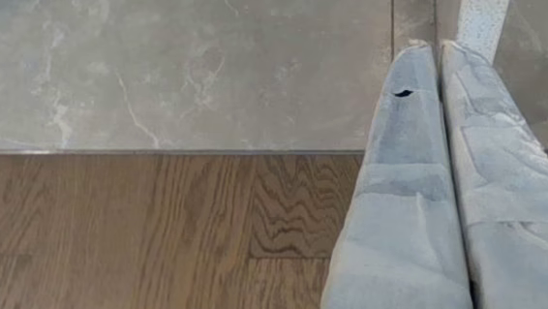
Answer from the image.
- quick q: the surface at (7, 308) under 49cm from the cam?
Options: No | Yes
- No
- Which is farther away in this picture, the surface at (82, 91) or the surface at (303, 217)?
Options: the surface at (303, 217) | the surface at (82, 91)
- the surface at (82, 91)
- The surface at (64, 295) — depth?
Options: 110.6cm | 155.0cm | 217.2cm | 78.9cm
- 78.9cm
